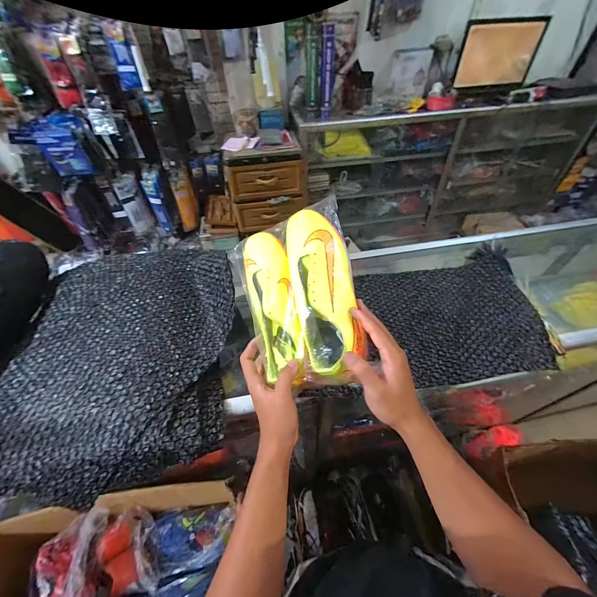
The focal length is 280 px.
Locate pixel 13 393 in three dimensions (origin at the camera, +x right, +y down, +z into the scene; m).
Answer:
(-0.476, 0.159, 0.463)

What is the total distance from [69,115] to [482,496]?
7.148ft

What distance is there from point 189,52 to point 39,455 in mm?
1719

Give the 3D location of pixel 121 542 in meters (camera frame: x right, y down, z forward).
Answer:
(-0.416, 0.573, 0.651)

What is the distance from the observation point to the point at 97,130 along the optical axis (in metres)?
1.427

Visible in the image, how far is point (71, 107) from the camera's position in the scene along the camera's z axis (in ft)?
4.643

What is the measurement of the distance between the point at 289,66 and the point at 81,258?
1904 mm

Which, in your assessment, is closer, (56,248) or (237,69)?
(237,69)

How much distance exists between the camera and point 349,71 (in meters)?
1.563

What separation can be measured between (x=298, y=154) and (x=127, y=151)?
97.0 cm

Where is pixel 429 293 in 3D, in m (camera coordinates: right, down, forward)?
(0.321, -0.011, 0.679)

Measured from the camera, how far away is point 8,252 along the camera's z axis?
0.616 m

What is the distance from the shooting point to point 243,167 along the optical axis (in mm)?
1501

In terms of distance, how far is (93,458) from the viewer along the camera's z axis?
41.3 centimetres

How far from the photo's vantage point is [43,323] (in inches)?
22.26

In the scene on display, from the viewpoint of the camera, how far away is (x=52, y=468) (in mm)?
407

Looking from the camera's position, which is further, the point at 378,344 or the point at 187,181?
the point at 187,181

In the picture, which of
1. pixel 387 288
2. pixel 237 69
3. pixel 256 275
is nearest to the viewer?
pixel 256 275

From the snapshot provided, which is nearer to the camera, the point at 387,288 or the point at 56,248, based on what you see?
the point at 387,288

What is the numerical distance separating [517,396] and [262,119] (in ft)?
6.292

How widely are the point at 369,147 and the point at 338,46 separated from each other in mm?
560

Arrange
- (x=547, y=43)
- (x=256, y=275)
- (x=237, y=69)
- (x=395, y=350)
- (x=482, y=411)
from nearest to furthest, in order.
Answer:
(x=395, y=350) → (x=256, y=275) → (x=482, y=411) → (x=237, y=69) → (x=547, y=43)

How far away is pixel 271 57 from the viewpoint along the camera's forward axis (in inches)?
57.08
